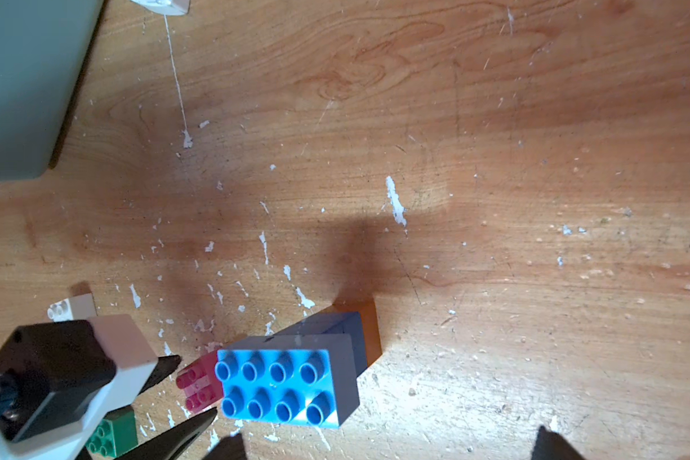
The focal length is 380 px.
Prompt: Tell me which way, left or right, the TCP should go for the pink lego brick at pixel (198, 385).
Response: Left.

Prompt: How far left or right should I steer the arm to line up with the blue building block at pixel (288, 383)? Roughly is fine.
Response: Left by 5 centimeters.

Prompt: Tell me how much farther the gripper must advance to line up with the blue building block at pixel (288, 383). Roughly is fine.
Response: 6 centimeters.

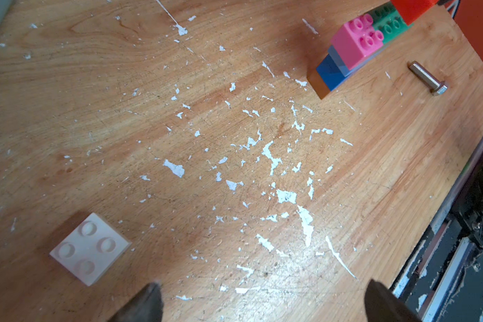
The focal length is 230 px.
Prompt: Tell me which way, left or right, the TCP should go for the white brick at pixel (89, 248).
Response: Left.

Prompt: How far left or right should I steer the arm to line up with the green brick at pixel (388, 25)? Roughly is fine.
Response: Right by 12 centimeters.

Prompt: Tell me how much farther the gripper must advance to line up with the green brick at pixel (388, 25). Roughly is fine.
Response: 18 centimeters.

